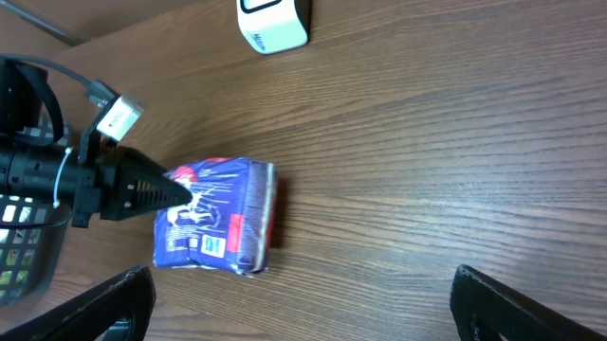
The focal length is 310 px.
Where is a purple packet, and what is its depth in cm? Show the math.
Pixel: (211, 231)
Edges: (209, 268), (219, 159)
Size in pixels = √((219 − 209)² + (268 − 159)²) = 109 px
Actual size ≈ 11.8 cm
Distance from the camera = focal length × actual size / size in pixels = 310 × 11.8 / 109 = 33.6 cm
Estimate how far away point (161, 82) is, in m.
0.582
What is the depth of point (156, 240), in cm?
36.1
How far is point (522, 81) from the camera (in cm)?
29.6
